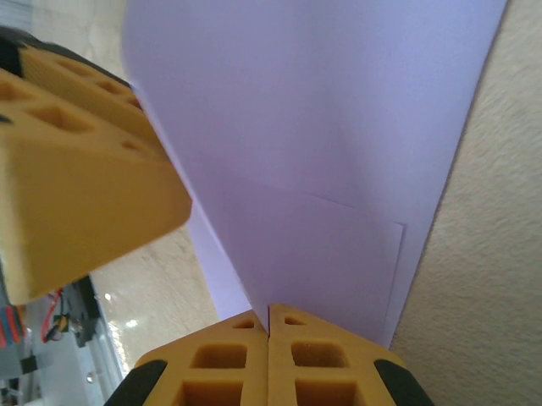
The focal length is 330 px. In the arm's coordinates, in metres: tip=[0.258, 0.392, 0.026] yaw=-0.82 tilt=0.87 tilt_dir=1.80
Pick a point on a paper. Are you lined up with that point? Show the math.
Paper: pixel (335, 101)
Spot straight below the gripper: (294, 311)
Error right in the image ≈ 0.013 m
Error up in the image ≈ 0.061 m
Image right, in the arm's axes = (cos(yaw), sin(yaw)) = (cos(-0.82), sin(-0.82)) = (0.682, -0.731)
Image up, in the arm's axes = (-sin(yaw), cos(yaw)) = (0.731, 0.682)
Move = error right · image right + error up · image up = 0.013 · (0.682, -0.731) + 0.061 · (0.731, 0.682) = (0.053, 0.032) m
Target = tip + move = (0.258, 0.392) + (0.053, 0.032) = (0.311, 0.424) m
Distance to move = √(0.053² + 0.032²) = 0.062 m
Lined up (within 0.02 m)? 0.062 ≥ 0.02, so no
